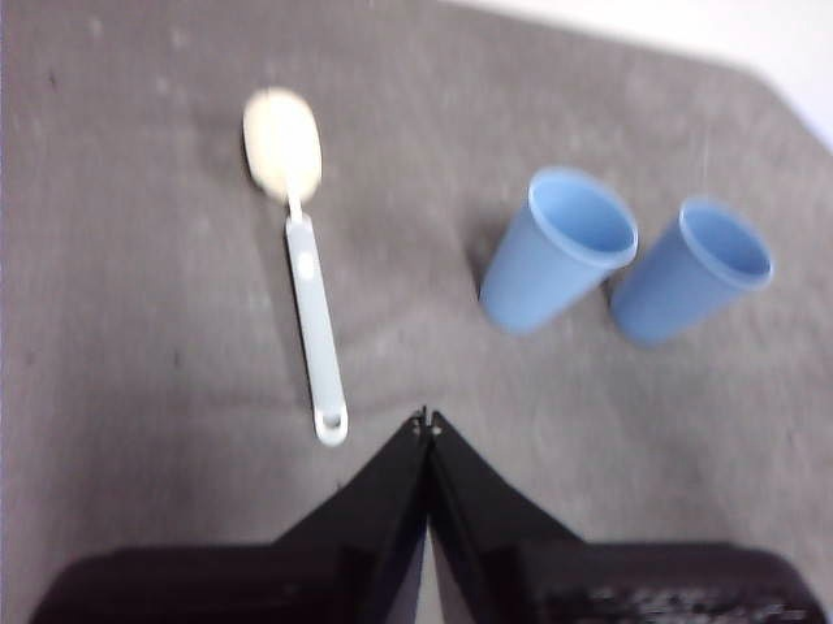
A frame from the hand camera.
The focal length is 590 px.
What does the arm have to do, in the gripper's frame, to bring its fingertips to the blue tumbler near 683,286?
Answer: right by 0.186 m / down by 0.061 m / forward by 0.294 m
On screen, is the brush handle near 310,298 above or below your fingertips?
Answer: above
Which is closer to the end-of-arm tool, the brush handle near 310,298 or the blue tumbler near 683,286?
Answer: the brush handle
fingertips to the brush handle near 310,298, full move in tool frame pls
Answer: left by 0.076 m / down by 0.055 m / forward by 0.250 m
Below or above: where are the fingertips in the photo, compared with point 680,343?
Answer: below
